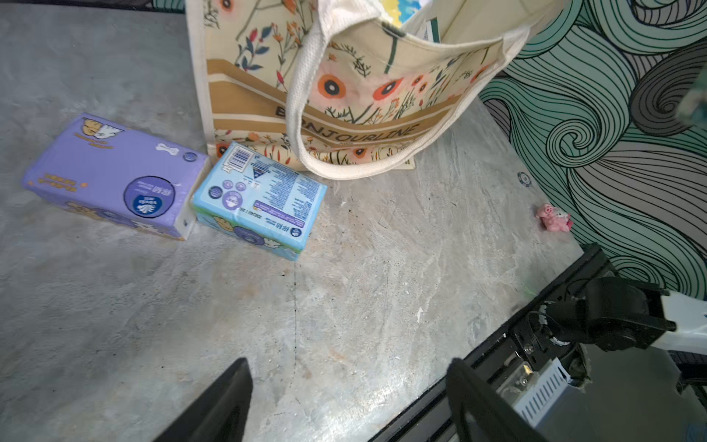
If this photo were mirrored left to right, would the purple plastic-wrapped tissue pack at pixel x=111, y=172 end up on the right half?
yes
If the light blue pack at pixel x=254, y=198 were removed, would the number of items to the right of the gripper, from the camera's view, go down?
no
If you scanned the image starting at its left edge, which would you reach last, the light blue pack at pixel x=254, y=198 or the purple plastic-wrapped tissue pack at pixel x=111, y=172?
the light blue pack
